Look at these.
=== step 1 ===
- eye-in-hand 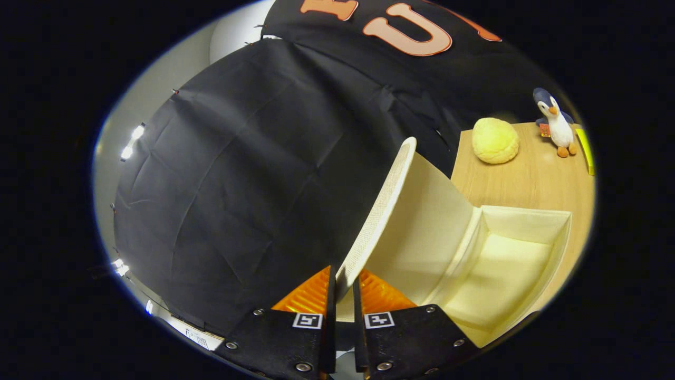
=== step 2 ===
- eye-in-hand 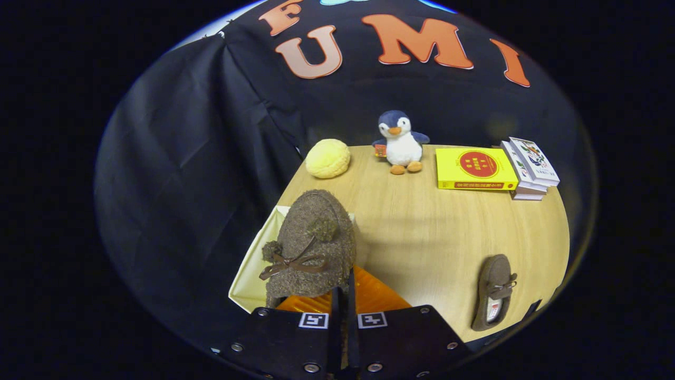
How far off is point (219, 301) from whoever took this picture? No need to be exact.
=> Around 0.51 metres
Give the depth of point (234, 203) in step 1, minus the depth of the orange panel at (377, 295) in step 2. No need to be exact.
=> 0.40 metres
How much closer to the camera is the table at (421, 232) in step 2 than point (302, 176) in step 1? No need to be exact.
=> 0.20 metres
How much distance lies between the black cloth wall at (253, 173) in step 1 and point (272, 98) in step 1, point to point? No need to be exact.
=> Around 0.35 metres
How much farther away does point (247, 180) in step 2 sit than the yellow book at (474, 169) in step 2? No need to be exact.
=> Around 0.44 metres
